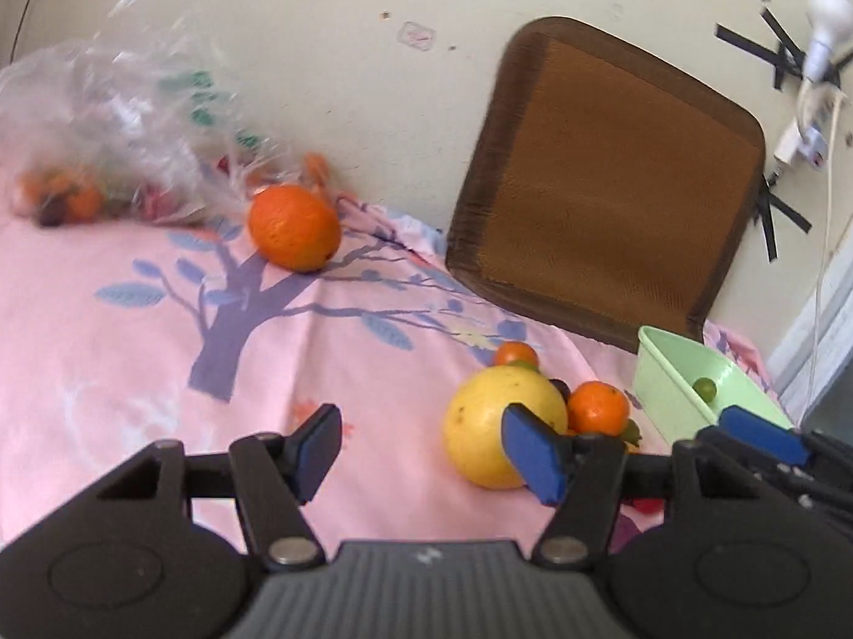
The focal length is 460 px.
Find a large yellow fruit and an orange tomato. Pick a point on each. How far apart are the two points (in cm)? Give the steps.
Large yellow fruit: at (473, 421), depth ≈ 20.9 cm
Orange tomato: at (510, 351), depth ≈ 31.8 cm
Difference across the image ≈ 4.3 cm
Depth difference = 31.8 − 20.9 = 10.9 cm
Straight-line distance = √(difference across the image² + depth difference²) = √(4.3² + 10.9²) = 11.7 cm
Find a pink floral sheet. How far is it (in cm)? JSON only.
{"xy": [73, 346], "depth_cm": 18.1}
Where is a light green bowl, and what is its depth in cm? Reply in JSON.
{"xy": [661, 373], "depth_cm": 34.8}
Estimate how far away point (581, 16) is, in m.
0.401
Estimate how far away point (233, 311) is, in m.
0.263
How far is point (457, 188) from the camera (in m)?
0.500
